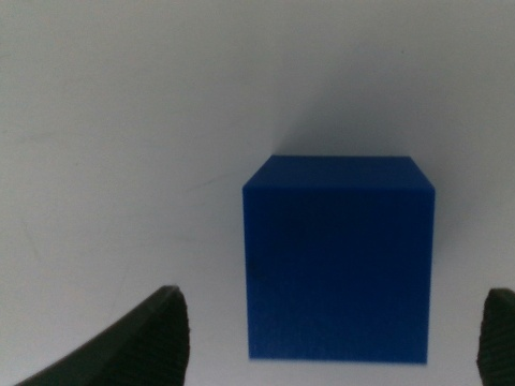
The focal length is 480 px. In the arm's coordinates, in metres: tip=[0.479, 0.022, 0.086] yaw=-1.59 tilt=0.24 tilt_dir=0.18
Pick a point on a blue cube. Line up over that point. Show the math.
Blue cube: pixel (340, 209)
Going straight down, the gripper lands at: (330, 311)
Gap right in the image ≈ 0.002 m
Gap up in the image ≈ 0.028 m
Image right, in the arm's axes = (cos(yaw), sin(yaw)) = (cos(-1.59), sin(-1.59)) = (-0.019, -1.000)
Image up, in the arm's axes = (-sin(yaw), cos(yaw)) = (1.000, -0.019)
Move = gap right × image right + gap up × image up = 0.002 × (-0.019, -1.000) + 0.028 × (1.000, -0.019) = (0.028, -0.003) m
Target = tip + move = (0.479, 0.022) + (0.028, -0.003) = (0.507, 0.019) m
Length of the move = √(0.028² + (-0.003)²) = 0.028 m
Lined up before the move (within 0.02 m)? 0.028 ≥ 0.02, so no
